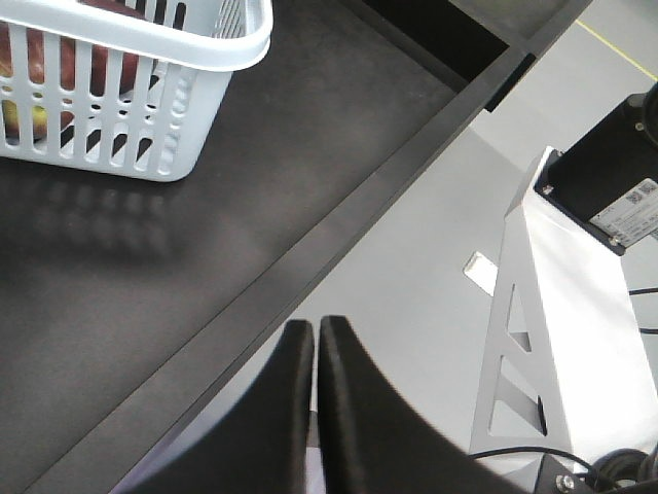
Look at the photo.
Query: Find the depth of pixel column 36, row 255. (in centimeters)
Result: Maybe 33.3 centimeters.
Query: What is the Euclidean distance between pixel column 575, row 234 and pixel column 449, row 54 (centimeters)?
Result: Looks like 36.0 centimeters.
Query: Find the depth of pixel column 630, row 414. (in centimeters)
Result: I'd say 35.5 centimeters.
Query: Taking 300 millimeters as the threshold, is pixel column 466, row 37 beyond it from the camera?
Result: yes
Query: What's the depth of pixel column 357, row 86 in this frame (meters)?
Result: Approximately 0.596 meters.
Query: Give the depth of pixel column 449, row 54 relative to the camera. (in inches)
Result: Roughly 27.6 inches from the viewpoint.
